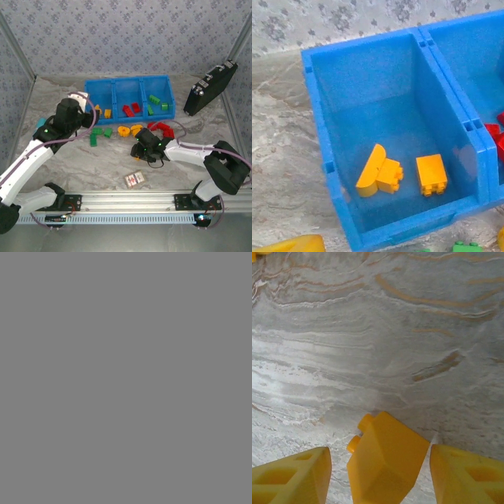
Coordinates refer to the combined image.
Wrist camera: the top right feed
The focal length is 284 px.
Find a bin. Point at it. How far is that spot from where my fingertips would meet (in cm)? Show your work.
Where the fingertips would meet: at (424, 249), depth ≈ 9.3 cm
Bin: at (402, 232), depth ≈ 29.4 cm
Forward = object depth − fingertip depth = 29.4 − 9.3 = 20.1 cm
Right of the fingertips ≈ -2.0 cm
Down from the fingertips ≈ 5.9 cm
Total distance = √(forward² + right² + down²) = √(20.1² + (-2.0)² + 5.9²) = 21.0 cm
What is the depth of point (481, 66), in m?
0.464
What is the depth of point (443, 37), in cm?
39.0
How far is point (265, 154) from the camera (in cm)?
39.4
